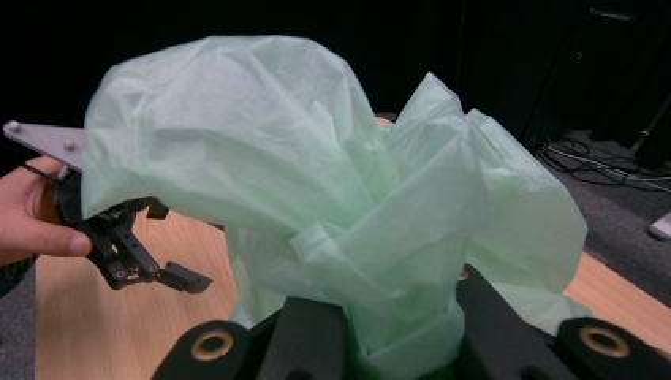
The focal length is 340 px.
* **depth of the point at (602, 224):** 55.4 in
* **z offset the point at (222, 235) from the point at (195, 314):** 3.4 in
* **true distance the point at (602, 224) to the point at (535, 135):** 18.4 in
* **the point at (353, 217) depth (from camera):** 2.7 in
* **the point at (222, 235) distance from the point at (21, 133):** 10.5 in
* **lens-to-point at (619, 95) distance:** 68.5 in
* **depth to the point at (535, 135):** 62.6 in
